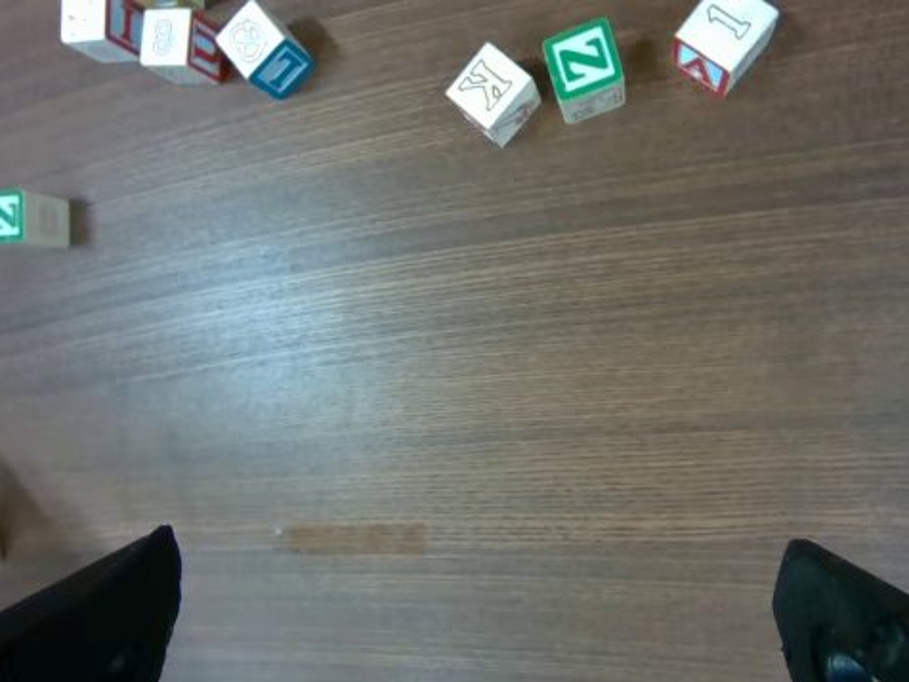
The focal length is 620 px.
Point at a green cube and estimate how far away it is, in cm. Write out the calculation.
Location: (583, 50)
Edges: (551, 82), (619, 60)
Span in the image = sqrt((619 - 551)**2 + (82 - 60)**2) = 71 px
Physical span ~ 3.0 cm
Distance = focal length * physical span / span in the image = 620 * 3.0 / 71 = 26.2 cm
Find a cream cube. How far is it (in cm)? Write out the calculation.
Location: (493, 88)
Edges: (466, 69), (525, 120)
Span in the image = sqrt((525 - 466)**2 + (120 - 69)**2) = 78 px
Physical span ~ 3.6 cm
Distance = focal length * physical span / span in the image = 620 * 3.6 / 78 = 28.6 cm
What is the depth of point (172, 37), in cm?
32.3
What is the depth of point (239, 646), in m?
0.351
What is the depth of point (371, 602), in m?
0.330
